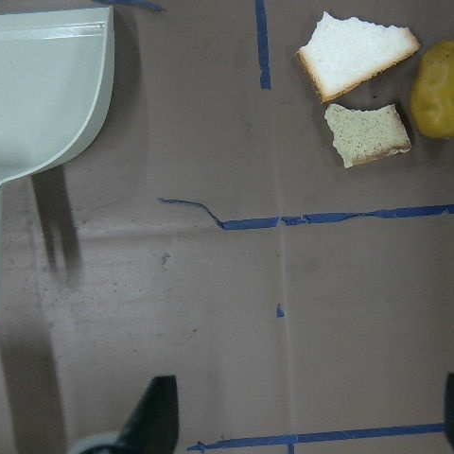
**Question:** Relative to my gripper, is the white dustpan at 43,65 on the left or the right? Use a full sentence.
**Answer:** To grasp the white dustpan at 43,65, the jaws have to slide left.

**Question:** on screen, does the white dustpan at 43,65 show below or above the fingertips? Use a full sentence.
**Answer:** The white dustpan at 43,65 appears above the fingertips in the 2D image.

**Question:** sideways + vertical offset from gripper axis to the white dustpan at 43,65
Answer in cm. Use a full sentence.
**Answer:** To line the gripper up with the white dustpan at 43,65 in its own frame, it should move 24.6 cm to the left and 18.6 cm up.

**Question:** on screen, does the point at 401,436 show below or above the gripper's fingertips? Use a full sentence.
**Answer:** In the photo, the point at 401,436 is below the gripper's fingertips.

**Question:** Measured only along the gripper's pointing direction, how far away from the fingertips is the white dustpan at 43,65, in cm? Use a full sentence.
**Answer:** Along the tool axis, the white dustpan at 43,65 sits beyond the tool tip by 29.7 cm.

